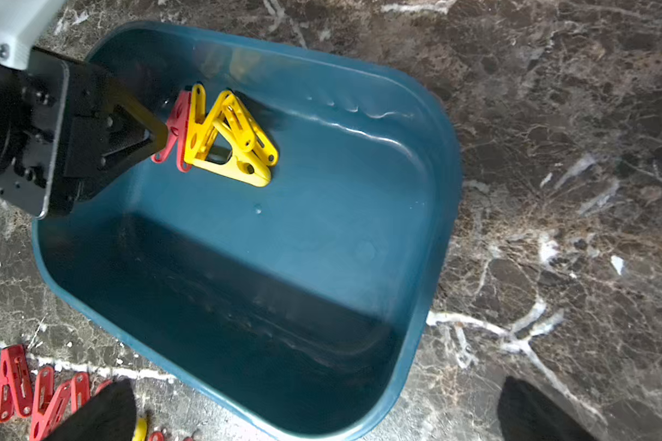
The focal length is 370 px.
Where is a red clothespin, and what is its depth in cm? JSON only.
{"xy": [14, 376], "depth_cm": 30.3}
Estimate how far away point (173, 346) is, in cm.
20.1
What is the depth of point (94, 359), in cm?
29.0
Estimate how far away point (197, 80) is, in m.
0.277
